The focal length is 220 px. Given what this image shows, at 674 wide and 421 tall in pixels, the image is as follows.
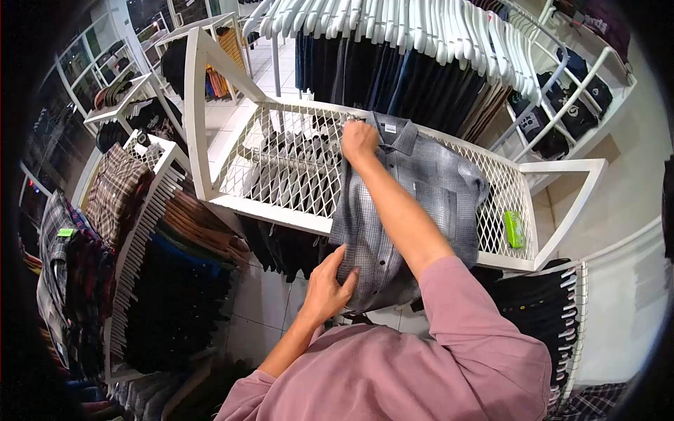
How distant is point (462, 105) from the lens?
1244mm

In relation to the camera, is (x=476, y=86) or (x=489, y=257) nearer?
(x=489, y=257)

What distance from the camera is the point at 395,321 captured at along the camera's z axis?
53.52 inches

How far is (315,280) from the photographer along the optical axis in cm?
36.5

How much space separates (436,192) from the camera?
48.4cm

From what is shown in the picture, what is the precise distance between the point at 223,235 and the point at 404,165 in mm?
819

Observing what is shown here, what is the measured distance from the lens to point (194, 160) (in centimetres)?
38.0

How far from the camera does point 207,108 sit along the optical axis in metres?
1.962

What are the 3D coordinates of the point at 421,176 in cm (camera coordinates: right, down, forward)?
(17.9, -8.1, 51.3)

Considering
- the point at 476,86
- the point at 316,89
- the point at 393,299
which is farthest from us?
the point at 316,89

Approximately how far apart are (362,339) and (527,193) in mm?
703

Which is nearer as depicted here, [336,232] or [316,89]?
[336,232]

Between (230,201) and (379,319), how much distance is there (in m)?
1.342

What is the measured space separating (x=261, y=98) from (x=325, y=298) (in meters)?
0.608

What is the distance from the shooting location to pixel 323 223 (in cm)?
45.4

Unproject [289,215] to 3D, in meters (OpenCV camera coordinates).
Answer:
(-0.129, 0.014, 0.456)

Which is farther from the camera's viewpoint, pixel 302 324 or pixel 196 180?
pixel 196 180

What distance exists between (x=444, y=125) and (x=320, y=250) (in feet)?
4.463

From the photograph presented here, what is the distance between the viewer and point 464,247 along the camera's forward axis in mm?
460

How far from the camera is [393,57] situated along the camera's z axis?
1063mm

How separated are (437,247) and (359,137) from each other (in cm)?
27.3

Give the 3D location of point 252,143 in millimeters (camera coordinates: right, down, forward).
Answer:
(-261, -177, 525)

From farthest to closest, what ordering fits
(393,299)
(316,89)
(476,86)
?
(316,89)
(476,86)
(393,299)
